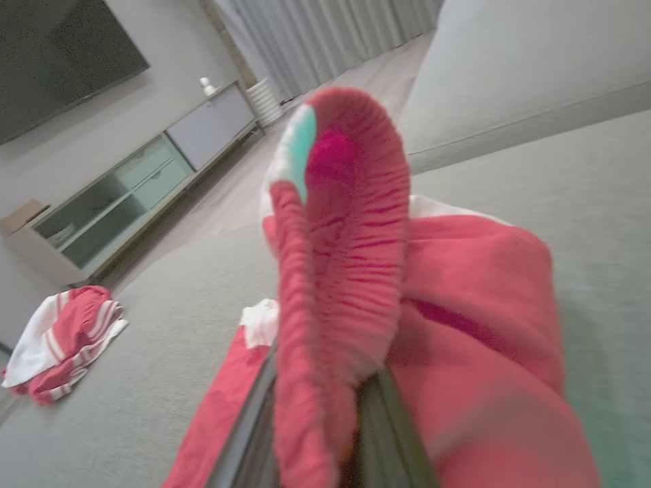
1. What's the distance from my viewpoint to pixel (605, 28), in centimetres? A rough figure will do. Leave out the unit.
41
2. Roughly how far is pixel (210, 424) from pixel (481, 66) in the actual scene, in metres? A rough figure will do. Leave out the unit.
0.58
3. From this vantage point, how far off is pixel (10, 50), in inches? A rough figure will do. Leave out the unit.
70
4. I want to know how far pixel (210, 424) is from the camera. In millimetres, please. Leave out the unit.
168
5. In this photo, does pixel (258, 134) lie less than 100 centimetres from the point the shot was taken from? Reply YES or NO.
NO
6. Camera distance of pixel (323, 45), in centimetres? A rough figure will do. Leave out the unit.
346
